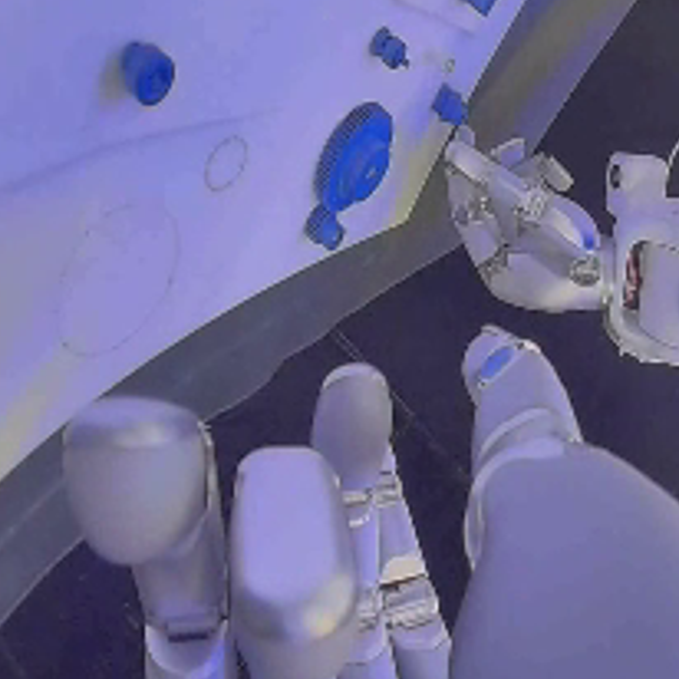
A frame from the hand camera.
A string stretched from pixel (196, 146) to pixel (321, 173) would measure 4 inches.
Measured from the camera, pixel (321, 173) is 11 inches away.
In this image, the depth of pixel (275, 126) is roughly 9 inches.
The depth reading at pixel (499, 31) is 13 inches.
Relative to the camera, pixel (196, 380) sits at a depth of 12 inches.
